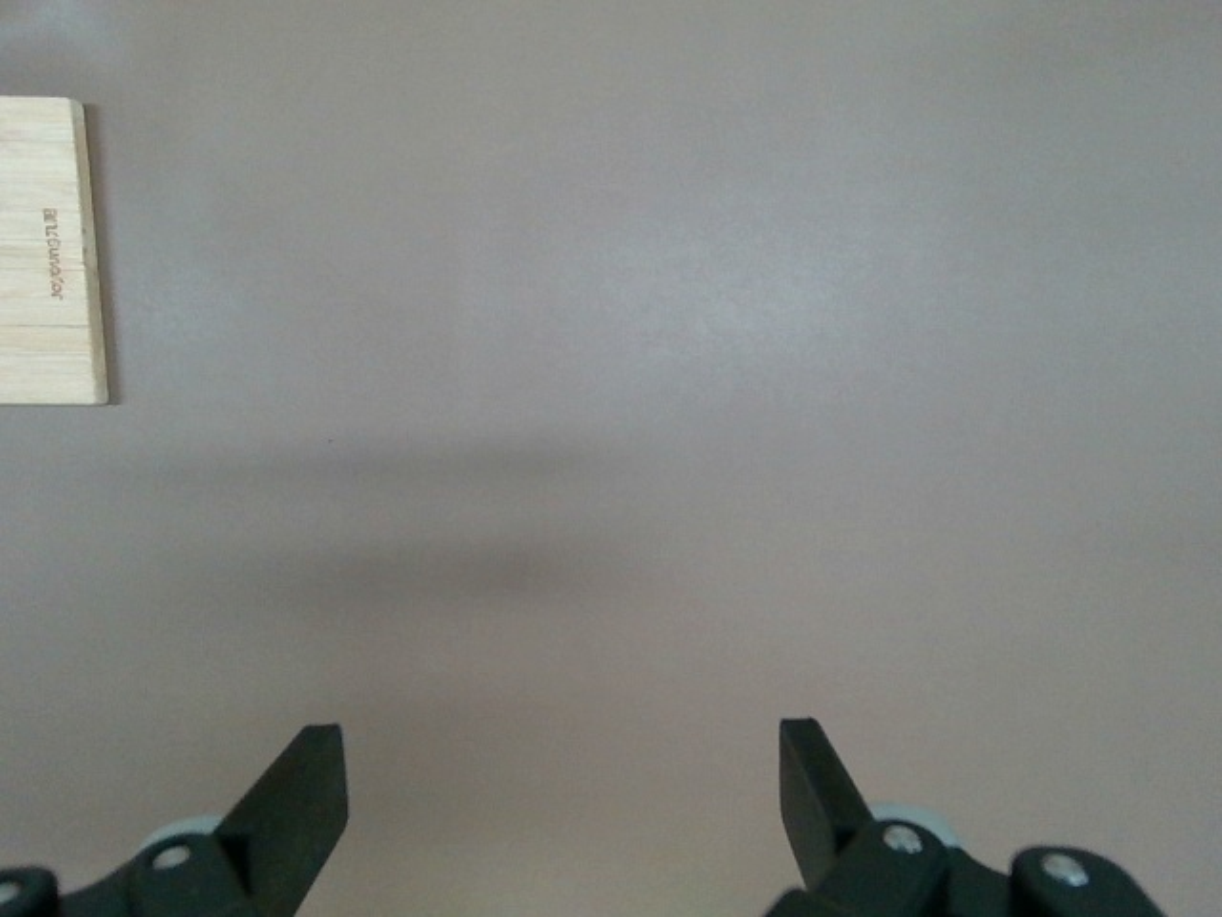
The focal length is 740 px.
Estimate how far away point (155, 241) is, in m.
0.60
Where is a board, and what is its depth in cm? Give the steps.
Pixel: (52, 352)
Endpoints: (54, 98), (54, 404)
Span in pixels = 404 - 98 = 306 px
Physical span ~ 23.8 cm
Depth = focal length * physical span / span in pixels = 740 * 23.8 / 306 = 57.6 cm
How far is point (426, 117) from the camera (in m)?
0.59
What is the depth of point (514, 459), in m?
0.62
